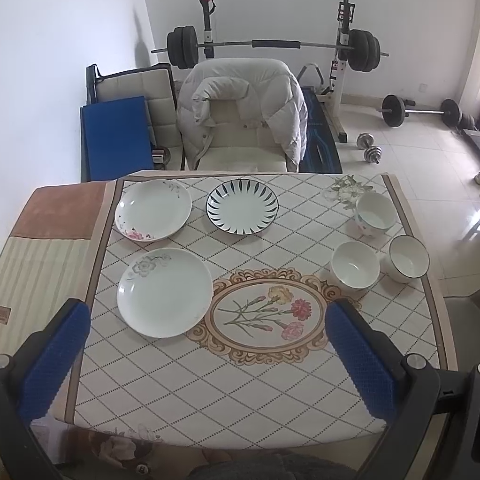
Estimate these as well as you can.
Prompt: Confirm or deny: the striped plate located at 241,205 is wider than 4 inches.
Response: Yes.

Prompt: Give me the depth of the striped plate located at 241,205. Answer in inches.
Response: Roughly 28.9 inches from the viewpoint.

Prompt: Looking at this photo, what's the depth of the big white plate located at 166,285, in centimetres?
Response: About 61.7 centimetres.

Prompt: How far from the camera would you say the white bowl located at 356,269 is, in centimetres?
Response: About 58.4 centimetres from the camera.

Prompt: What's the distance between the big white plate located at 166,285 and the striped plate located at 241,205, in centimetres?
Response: About 28.1 centimetres.

